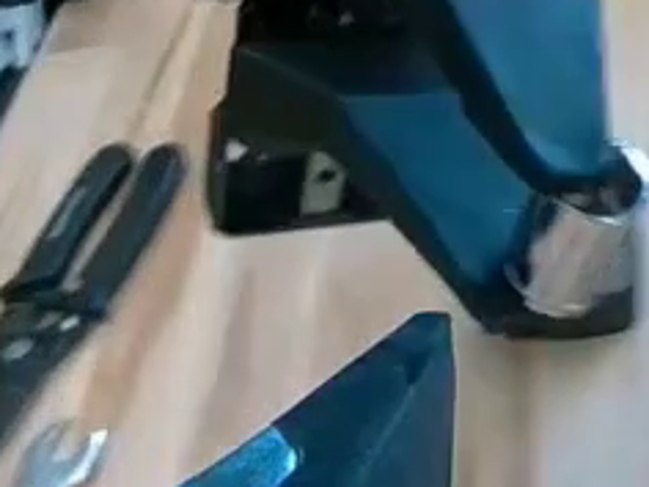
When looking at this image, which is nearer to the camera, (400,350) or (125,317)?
(400,350)

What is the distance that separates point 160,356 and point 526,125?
0.930ft

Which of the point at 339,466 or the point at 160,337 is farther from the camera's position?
the point at 160,337

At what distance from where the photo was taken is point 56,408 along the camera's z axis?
0.38 metres

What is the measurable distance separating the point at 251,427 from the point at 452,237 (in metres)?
0.22

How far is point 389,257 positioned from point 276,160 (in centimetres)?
16.8

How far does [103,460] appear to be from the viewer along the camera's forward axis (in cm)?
36.1

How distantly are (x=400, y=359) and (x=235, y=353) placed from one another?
0.940 ft

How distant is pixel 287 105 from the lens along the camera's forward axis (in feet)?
0.57

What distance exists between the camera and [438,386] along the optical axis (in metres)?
0.09

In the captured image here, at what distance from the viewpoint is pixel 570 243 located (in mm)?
126

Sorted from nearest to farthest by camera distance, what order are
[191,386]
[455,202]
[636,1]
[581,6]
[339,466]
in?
[339,466] < [581,6] < [455,202] < [191,386] < [636,1]

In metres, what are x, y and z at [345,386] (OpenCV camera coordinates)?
(0.002, 0.013, 0.085)

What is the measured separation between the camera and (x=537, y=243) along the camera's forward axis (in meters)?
0.13

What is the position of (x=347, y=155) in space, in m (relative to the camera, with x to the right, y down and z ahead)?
(0.005, -0.016, 0.167)

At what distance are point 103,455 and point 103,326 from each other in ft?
0.20

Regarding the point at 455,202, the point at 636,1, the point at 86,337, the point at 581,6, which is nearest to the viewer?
the point at 581,6

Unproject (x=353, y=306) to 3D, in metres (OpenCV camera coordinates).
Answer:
(0.013, 0.025, 0.370)

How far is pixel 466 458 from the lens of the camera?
31.6 centimetres

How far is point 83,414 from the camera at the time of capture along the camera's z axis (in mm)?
377

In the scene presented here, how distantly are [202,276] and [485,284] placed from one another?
0.27m

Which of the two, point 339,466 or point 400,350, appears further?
point 400,350

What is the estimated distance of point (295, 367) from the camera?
0.36 metres
